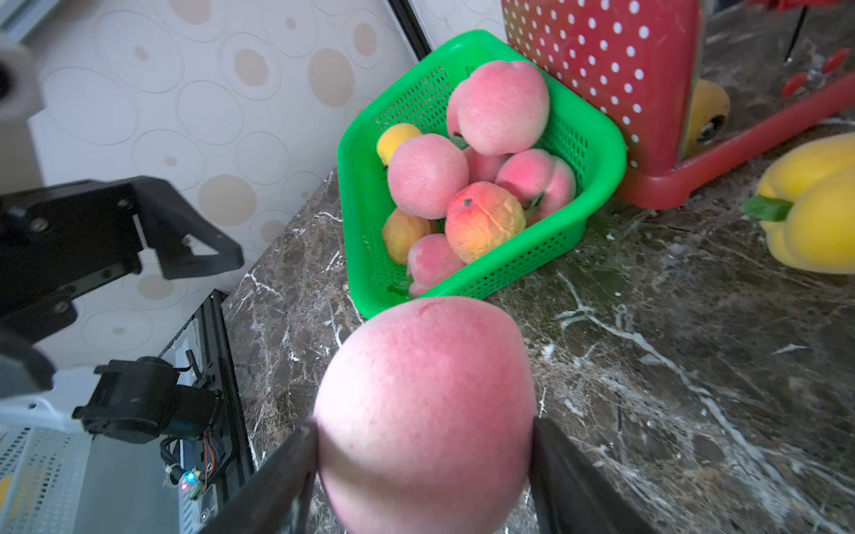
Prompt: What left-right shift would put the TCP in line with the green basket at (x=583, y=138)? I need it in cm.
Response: 13.4 cm to the right

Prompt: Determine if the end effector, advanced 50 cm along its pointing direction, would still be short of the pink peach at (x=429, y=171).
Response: no

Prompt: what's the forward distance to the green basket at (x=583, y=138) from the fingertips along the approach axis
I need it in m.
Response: about 0.215 m

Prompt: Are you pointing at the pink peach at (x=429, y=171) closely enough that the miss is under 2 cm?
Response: no

